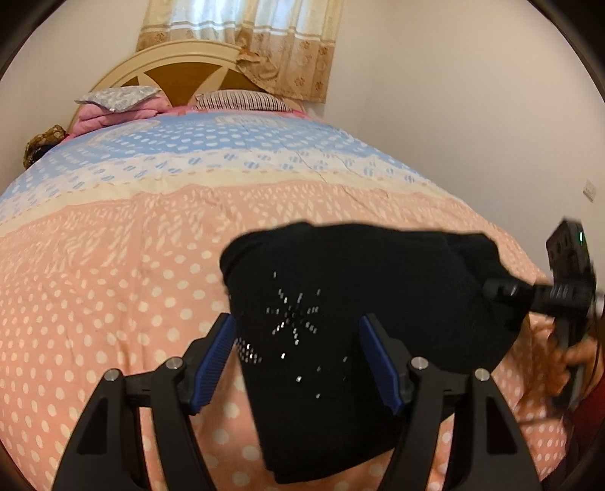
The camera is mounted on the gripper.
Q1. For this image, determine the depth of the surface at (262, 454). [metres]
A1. 0.094 metres

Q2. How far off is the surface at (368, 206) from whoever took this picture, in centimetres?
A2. 34.3 centimetres

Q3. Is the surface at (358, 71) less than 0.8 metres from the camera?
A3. no

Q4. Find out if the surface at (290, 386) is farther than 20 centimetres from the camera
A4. no

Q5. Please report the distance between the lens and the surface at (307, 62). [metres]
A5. 1.336 metres

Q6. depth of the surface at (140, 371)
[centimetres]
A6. 11.7 centimetres

